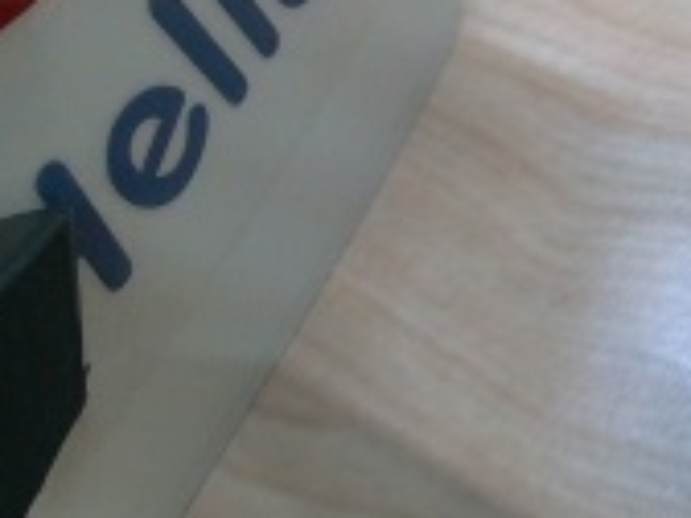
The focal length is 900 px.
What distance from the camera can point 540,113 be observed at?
14.8 cm

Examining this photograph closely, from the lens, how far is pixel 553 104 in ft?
0.486

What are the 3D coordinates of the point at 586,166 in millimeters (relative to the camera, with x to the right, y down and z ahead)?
(37, -15, 140)

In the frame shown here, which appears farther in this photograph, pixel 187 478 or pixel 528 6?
pixel 528 6

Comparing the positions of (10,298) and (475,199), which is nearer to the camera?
(10,298)

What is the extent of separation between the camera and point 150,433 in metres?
0.120

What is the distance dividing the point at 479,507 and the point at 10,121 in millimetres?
76

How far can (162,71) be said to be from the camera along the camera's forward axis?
9.4 cm

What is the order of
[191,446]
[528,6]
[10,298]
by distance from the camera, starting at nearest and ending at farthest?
[10,298] → [191,446] → [528,6]

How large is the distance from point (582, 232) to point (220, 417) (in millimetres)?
61

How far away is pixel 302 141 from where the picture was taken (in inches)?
5.14

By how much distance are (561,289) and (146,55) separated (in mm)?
70

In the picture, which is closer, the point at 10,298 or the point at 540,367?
the point at 10,298

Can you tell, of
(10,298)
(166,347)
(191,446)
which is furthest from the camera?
(191,446)

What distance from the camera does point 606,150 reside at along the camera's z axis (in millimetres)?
140

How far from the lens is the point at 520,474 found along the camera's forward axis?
120mm

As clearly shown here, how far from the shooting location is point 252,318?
136 millimetres

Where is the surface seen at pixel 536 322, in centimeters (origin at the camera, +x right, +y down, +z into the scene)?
(2.7, 0.9, 13.0)

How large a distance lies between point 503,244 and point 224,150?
0.167 ft

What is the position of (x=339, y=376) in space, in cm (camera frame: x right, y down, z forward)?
(-0.1, 1.8, 13.7)

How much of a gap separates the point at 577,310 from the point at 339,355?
3.6cm

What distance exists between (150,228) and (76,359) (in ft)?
0.056

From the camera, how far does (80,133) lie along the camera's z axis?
0.089 meters
